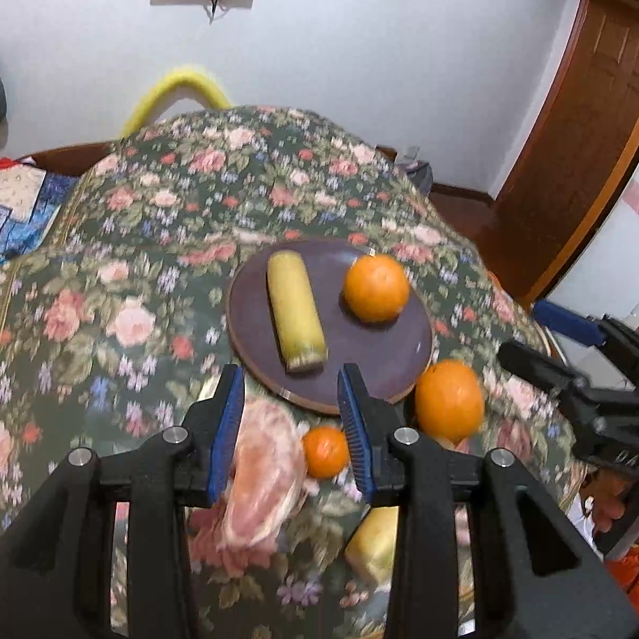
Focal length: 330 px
If I pad the canvas so the floral cloth at (90, 340) ends up centred, which side needs the extra padding, right or left?
Left
In a camera coordinate system whose z axis points into the scene, would the corn cob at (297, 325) sit at a lower z than the peeled pink pomelo segment?
No
Where would you grab the floral cloth at (90, 340), its right or left side, to pull it in toward the middle of the image?
Right
Pulled directly away from the camera, would the peeled pink pomelo segment lead the way ahead of the corn cob?
No
